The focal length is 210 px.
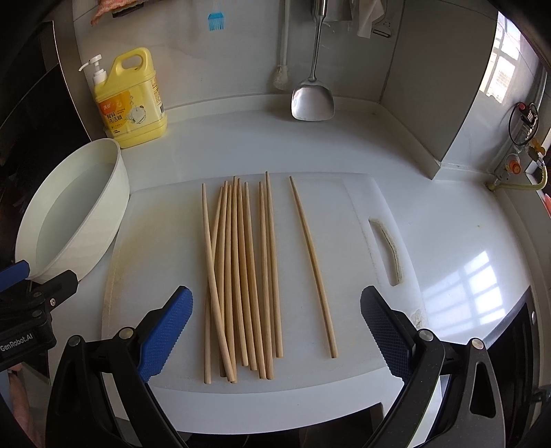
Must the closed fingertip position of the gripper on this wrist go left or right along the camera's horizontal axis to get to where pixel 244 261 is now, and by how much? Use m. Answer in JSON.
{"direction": "left", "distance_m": 0.035}

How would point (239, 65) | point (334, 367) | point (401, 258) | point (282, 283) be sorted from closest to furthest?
point (334, 367) < point (282, 283) < point (401, 258) < point (239, 65)

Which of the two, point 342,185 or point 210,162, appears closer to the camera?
point 342,185

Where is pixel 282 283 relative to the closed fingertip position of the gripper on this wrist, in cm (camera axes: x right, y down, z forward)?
(0.4, 1.3, 8.9)

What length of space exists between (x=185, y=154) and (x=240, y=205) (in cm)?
18.5

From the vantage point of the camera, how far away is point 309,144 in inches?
14.28

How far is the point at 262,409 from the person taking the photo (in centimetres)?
15.0

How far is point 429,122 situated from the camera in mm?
316

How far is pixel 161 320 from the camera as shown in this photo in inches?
2.96

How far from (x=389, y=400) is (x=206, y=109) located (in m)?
0.612

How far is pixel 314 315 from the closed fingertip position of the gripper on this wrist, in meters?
0.091

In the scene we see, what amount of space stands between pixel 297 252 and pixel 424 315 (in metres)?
0.179

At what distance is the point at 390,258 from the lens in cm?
23.9

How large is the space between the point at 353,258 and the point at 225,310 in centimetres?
15.3

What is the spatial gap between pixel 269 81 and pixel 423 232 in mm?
442

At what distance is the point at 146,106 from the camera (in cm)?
30.7

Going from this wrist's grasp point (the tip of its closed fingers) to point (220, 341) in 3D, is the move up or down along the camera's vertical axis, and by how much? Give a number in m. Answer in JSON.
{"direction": "down", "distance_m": 0.062}

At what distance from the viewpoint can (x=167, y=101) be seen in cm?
38.0

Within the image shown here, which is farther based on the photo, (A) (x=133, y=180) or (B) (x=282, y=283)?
(A) (x=133, y=180)

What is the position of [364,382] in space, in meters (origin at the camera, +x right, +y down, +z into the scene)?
(0.088, 0.148, 0.163)

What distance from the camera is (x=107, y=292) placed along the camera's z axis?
19.8 centimetres

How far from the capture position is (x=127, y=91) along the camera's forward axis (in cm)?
25.9

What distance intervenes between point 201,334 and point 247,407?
87 mm

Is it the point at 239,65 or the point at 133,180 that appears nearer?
the point at 133,180

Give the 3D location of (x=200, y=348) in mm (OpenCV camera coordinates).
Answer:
(-75, 112, 178)

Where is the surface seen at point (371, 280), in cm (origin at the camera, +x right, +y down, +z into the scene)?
(10.8, 5.2, 22.2)

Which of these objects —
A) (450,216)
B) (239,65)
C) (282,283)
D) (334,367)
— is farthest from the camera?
(239,65)
